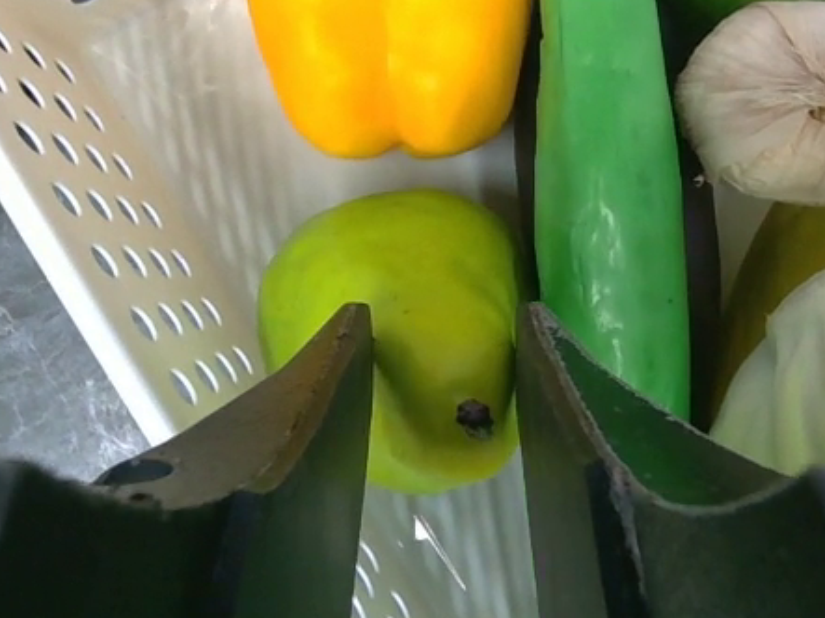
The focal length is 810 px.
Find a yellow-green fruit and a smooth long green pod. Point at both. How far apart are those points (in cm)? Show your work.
Yellow-green fruit: pixel (405, 252), depth ≈ 16.0 cm
Smooth long green pod: pixel (606, 164), depth ≈ 16.4 cm
Gap across the image ≈ 4.4 cm
Depth gap = 16.4 - 16.0 = 0.4 cm
Total distance = √(gap across the image² + depth gap²) = √(4.4² + 0.4²) = 4.4 cm
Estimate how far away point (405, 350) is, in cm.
14.8
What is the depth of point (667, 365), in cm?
16.4
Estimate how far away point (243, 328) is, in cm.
21.7
